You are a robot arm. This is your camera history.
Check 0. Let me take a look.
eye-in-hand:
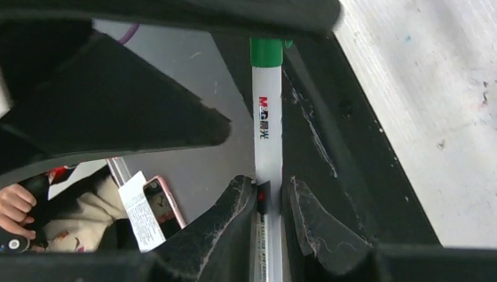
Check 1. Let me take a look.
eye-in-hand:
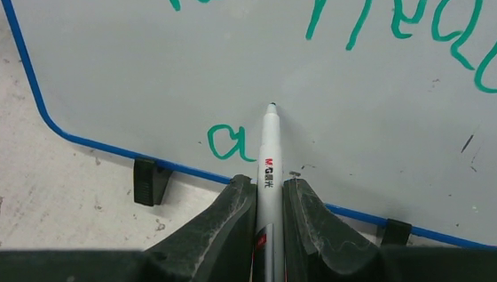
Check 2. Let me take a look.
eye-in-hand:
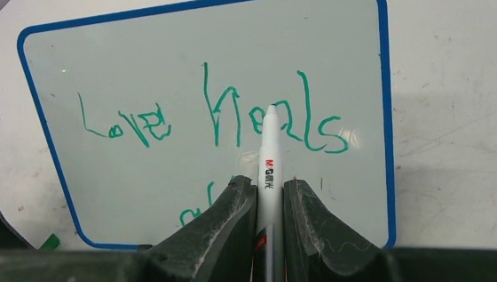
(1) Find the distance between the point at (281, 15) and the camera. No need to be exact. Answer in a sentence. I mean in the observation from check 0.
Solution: The z-distance from the camera to the point at (281, 15) is 9 cm.
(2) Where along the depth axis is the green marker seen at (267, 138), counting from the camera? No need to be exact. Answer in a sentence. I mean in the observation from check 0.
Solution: The green marker seen at (267, 138) appears at a camera distance of 14 cm.
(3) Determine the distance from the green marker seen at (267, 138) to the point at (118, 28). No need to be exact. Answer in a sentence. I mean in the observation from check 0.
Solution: The straight-line distance between the green marker seen at (267, 138) and the point at (118, 28) is 49 cm.
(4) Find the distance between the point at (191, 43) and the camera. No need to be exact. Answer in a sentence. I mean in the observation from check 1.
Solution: The z-distance from the camera to the point at (191, 43) is 19 cm.
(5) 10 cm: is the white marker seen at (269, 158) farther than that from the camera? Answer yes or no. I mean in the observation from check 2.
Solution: yes
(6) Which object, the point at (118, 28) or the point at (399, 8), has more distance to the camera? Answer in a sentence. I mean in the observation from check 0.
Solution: Looking at the point at (118, 28) and the point at (399, 8), the one further back is the point at (118, 28).
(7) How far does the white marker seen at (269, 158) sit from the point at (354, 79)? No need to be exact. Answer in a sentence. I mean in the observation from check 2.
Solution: The distance of the point at (354, 79) from the white marker seen at (269, 158) is about 13 cm.
